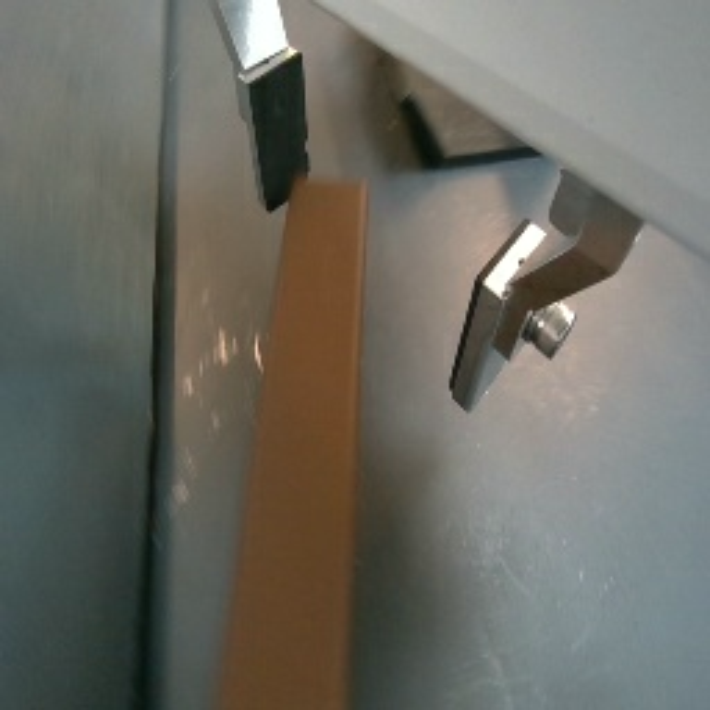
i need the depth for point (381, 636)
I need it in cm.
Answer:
That's 13.8 cm.
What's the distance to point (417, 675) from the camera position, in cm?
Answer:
The camera is 13.4 cm from point (417, 675).
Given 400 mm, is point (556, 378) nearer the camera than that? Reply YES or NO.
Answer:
YES
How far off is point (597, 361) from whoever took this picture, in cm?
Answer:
It's about 18.5 cm away.
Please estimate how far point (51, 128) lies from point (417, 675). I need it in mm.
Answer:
approx 205 mm
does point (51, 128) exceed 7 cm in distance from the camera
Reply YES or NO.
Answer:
YES
